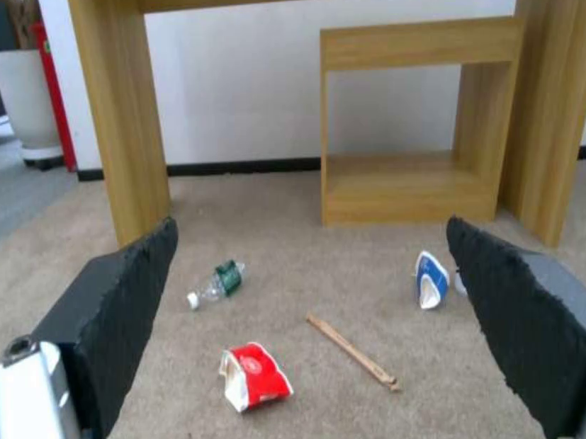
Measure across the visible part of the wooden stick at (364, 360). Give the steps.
True size: about 24.8 cm
Edges: (307, 315), (399, 388)
Size in pixels = sqrt((399 - 307)^2 + (388 - 315)^2) = 117 px
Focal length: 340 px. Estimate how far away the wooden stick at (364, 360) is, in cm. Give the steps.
Depth = focal length * true size / size in pixels = 340 * 24.8 / 117 = 72.1 cm
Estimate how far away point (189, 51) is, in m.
1.545
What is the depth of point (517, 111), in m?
1.130
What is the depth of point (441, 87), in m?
1.486
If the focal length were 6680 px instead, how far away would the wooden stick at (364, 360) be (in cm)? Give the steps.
Depth = focal length * true size / size in pixels = 6680 * 24.8 / 117 = 1415.9 cm
